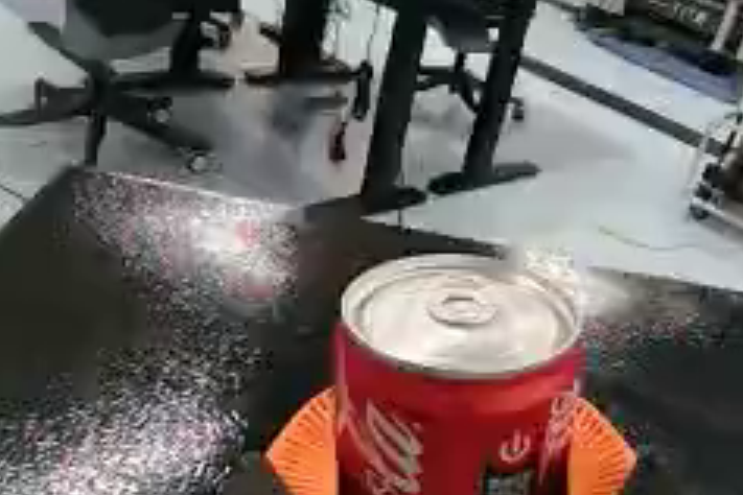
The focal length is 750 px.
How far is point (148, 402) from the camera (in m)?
0.316
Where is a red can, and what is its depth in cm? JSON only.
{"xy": [456, 349], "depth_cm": 15.4}
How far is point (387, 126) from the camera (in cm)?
221.0
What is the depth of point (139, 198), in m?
0.453
